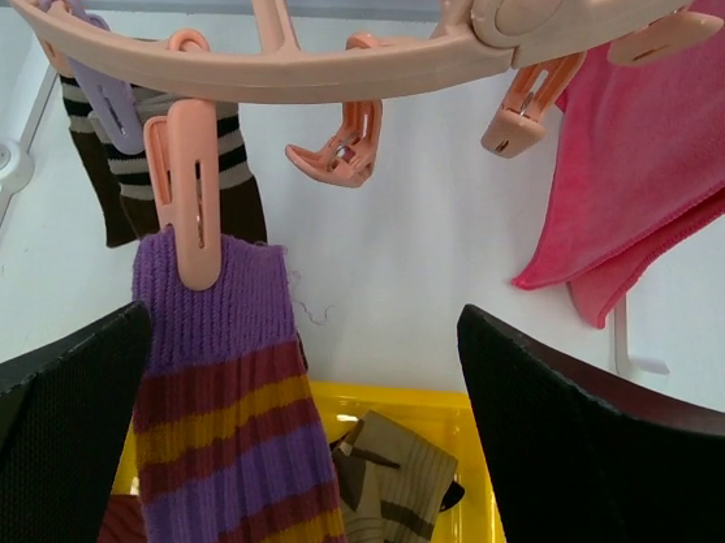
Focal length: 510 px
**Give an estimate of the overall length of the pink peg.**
Approximately 5.1 cm.

